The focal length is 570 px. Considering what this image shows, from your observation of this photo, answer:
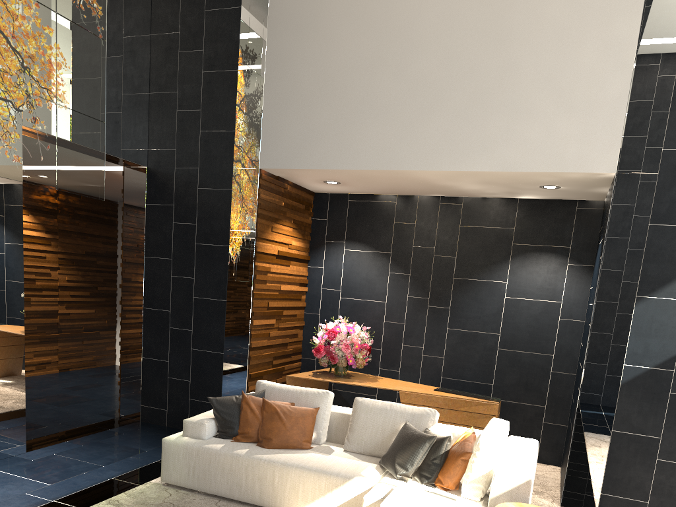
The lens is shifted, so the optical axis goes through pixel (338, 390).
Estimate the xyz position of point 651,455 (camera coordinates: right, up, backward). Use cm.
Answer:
(258, -54, -469)

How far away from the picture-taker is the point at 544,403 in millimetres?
6172

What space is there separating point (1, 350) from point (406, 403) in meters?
3.72

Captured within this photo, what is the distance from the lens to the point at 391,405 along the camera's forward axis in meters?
4.55

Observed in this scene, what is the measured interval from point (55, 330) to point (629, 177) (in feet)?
26.3

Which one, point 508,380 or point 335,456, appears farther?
point 508,380

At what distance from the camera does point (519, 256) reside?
6057 millimetres

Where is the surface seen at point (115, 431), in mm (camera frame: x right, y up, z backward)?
(-2385, -441, -6094)

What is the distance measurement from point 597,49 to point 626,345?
2326mm

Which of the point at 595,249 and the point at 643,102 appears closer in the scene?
the point at 643,102

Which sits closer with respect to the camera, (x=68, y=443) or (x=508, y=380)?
(x=68, y=443)

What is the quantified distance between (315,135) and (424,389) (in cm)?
271

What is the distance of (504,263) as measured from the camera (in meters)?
6.12

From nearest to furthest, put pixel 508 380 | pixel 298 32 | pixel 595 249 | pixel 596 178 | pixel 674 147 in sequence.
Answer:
pixel 674 147
pixel 596 178
pixel 298 32
pixel 595 249
pixel 508 380

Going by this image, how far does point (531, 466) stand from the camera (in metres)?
3.75

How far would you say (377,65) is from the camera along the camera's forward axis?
5.06 m

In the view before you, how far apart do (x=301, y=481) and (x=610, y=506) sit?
2707 mm

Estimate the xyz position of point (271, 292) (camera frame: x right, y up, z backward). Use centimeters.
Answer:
(-72, 107, -620)

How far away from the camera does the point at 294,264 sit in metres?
6.60

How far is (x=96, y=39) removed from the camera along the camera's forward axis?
4118 mm

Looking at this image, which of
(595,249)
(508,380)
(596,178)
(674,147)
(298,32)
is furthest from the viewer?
(508,380)

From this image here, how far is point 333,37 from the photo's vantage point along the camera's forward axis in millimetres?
5172

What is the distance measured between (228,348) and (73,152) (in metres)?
2.43
